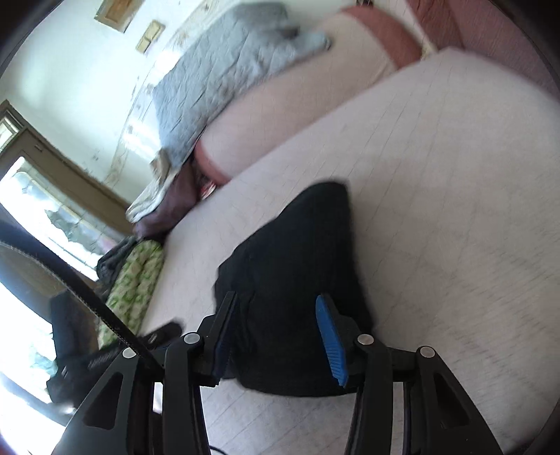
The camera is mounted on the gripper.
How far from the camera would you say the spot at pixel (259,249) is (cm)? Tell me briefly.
The spot at pixel (259,249) lies at roughly 21.8cm from the camera.
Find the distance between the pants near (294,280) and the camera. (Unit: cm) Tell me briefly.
Looking through the camera, the pants near (294,280) is about 17.0cm away.
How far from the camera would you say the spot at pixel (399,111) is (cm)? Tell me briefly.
The distance between the lens and the spot at pixel (399,111) is 25.3cm.
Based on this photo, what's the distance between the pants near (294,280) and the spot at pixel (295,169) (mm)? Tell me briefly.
distance from the pants near (294,280) to the spot at pixel (295,169) is roughly 275mm
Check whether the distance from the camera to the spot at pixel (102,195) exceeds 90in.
nope
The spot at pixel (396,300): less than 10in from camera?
yep
